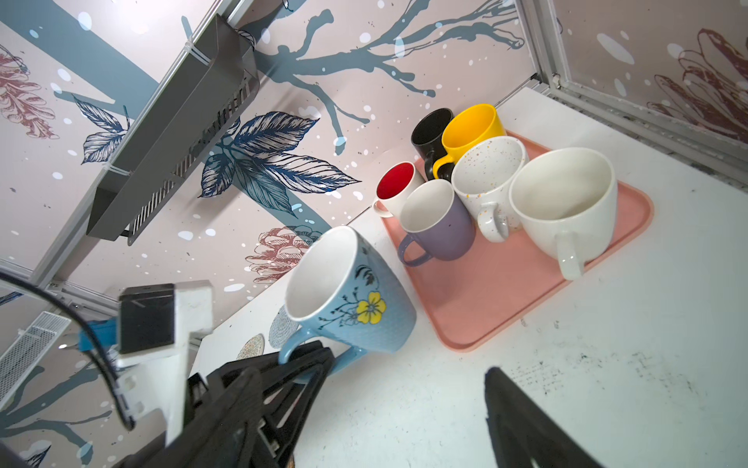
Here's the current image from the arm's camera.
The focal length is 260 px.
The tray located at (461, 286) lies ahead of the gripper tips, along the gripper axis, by 228 millimetres.
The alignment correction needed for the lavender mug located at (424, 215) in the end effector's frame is 84 millimetres right and 76 millimetres down.
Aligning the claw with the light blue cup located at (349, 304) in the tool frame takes 15 millimetres left and 41 millimetres down.
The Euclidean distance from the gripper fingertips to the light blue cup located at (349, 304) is 93 millimetres.
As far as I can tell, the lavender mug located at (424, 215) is 404 millimetres from the camera.
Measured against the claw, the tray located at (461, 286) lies right.
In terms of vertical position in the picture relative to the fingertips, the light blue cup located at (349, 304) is further up.
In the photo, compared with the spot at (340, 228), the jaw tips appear lower.
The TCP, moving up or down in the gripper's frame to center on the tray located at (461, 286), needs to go 142 millimetres down.
